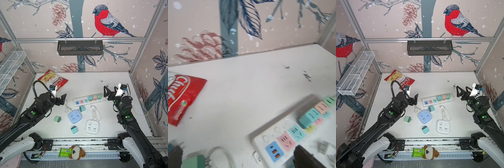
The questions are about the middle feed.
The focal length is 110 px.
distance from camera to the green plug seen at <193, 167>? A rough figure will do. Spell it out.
Twenty-five centimetres.

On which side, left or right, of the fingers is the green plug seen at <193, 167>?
Left.

